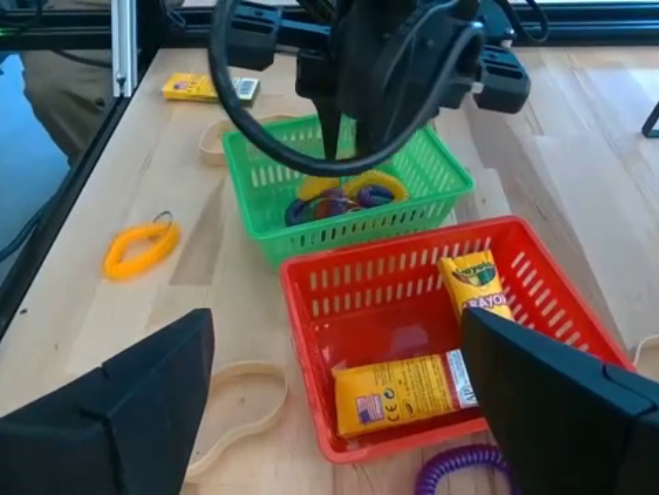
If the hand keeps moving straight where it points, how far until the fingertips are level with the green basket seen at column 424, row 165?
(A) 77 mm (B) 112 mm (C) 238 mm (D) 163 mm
C
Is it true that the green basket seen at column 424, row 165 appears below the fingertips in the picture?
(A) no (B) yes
A
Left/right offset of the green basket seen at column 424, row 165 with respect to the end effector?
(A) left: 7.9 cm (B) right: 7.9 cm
B
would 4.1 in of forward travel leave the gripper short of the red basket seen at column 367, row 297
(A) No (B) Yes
B
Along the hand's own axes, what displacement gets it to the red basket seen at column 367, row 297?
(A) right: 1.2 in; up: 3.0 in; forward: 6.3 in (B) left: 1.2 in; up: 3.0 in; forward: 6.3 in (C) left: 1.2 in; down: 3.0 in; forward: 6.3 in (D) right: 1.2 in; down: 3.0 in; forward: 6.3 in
D
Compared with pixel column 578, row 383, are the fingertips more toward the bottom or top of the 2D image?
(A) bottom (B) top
B
